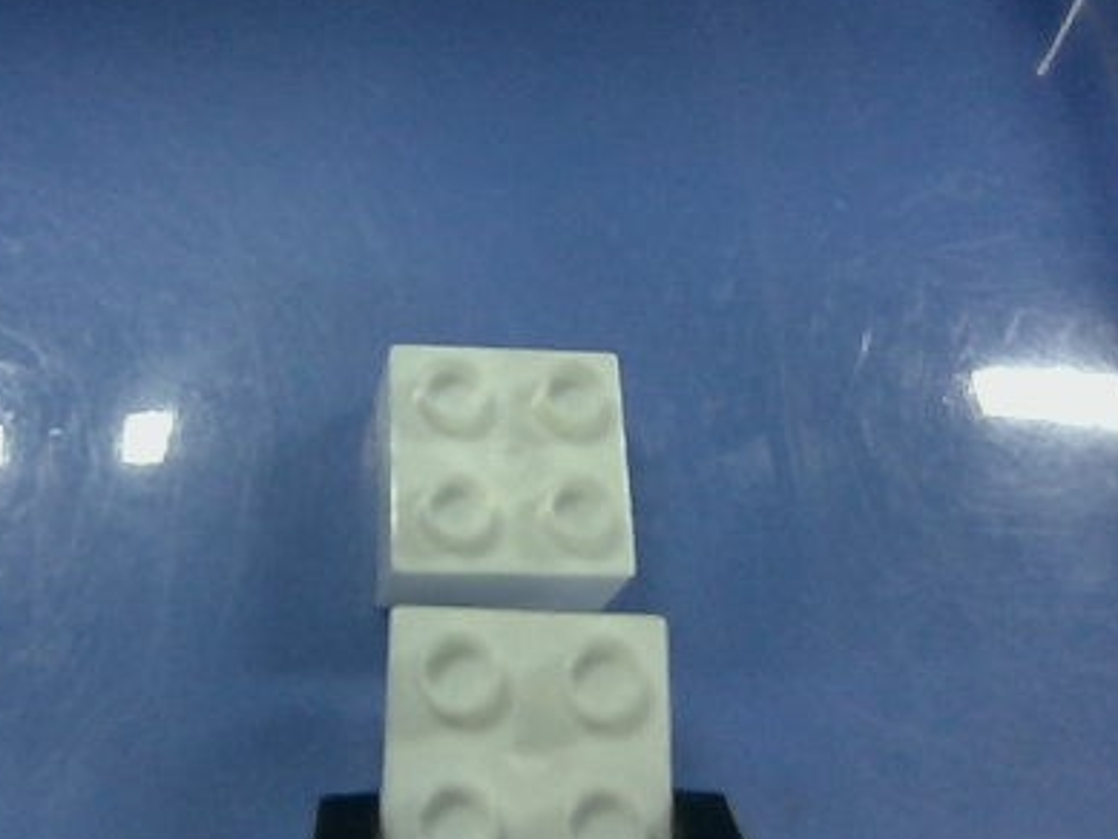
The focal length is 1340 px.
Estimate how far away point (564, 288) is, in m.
0.21
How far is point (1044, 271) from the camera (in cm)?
22.4
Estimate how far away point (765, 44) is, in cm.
23.6
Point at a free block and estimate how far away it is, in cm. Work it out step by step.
Position in the image: (501, 466)
Edge pixels: (380, 476), (627, 476)
Span in the image = 627 - 380 = 247 px
Real span ~ 3.3 cm
Depth = focal length * real span / span in the image = 1340 * 3.3 / 247 = 17.9 cm
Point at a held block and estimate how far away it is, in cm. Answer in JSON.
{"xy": [527, 762], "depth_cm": 14.6}
